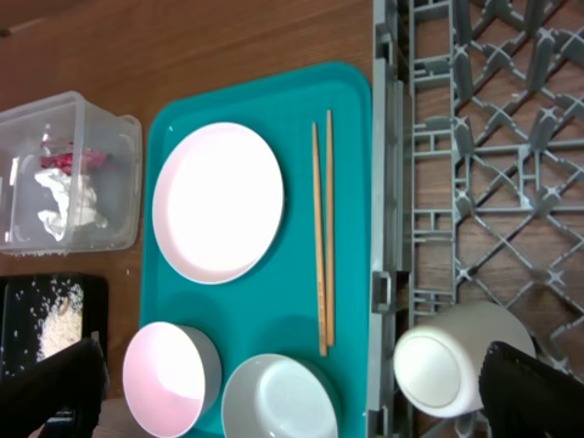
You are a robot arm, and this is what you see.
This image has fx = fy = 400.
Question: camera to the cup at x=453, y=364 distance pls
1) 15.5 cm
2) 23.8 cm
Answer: 2

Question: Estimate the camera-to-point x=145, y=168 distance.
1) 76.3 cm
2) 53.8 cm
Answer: 2

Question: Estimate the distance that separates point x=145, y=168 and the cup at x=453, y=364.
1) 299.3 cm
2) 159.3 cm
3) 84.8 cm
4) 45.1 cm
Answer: 4

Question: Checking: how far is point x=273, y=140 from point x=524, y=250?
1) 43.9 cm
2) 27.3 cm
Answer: 2

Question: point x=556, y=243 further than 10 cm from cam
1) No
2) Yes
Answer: 2

